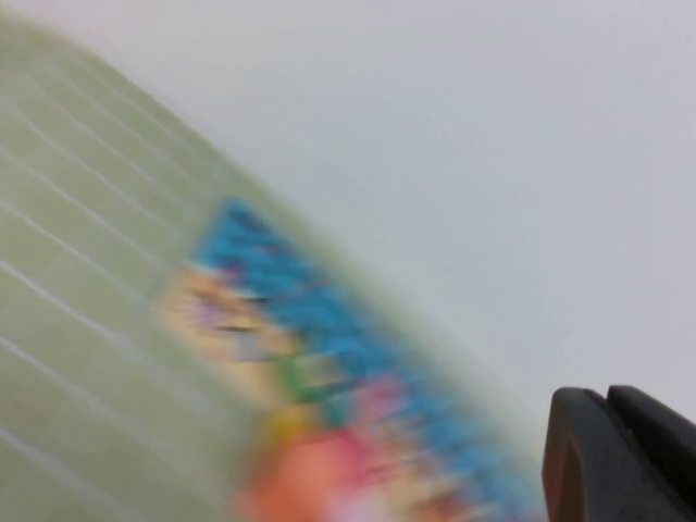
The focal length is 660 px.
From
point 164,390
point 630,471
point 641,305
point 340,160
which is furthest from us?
point 641,305

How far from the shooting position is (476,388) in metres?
0.66

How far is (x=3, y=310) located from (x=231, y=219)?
0.22m

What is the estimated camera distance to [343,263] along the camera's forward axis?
0.61 meters

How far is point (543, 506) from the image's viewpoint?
1.981ft

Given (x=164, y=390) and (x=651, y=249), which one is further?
(x=651, y=249)

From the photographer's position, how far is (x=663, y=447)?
0.10m

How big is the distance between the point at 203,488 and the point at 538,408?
458mm

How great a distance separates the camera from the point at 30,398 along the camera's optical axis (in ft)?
0.91

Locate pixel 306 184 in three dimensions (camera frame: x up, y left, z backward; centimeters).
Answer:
(7.4, 4.0, -59.5)

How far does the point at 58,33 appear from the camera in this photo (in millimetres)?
517

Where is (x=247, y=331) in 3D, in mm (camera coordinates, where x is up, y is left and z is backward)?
(-41, 66, -422)

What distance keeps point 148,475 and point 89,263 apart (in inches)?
4.81

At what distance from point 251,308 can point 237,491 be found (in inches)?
5.33

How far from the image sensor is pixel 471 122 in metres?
0.56

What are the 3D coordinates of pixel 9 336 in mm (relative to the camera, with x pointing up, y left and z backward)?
(-30, 148, -289)

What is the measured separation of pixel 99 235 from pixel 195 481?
151mm

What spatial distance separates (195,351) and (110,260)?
70mm

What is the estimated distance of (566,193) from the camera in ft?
1.94

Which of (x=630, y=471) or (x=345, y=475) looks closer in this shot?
(x=630, y=471)

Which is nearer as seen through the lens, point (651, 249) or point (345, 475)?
point (345, 475)

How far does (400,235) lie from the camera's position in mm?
616

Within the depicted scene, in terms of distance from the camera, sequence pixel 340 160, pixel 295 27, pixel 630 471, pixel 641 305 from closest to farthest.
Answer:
pixel 630 471
pixel 295 27
pixel 340 160
pixel 641 305
